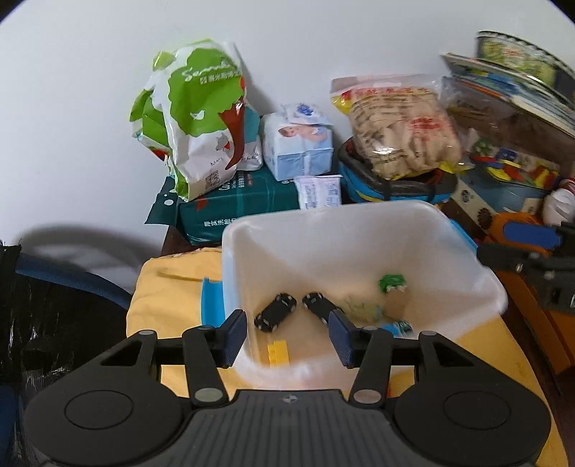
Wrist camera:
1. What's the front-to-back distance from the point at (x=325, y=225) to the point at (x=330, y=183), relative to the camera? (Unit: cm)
12.8 centimeters.
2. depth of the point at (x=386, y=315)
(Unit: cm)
35.7 centimeters.
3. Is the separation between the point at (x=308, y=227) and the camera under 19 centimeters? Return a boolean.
False
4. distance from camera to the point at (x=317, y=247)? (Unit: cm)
33.9 centimeters.
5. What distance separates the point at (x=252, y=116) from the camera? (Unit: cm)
42.8 centimeters.
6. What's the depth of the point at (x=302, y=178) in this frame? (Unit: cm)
43.2 centimeters.
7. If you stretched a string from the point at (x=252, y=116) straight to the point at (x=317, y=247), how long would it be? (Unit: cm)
27.2 centimeters.
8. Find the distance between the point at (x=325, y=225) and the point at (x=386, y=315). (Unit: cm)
16.0 centimeters.
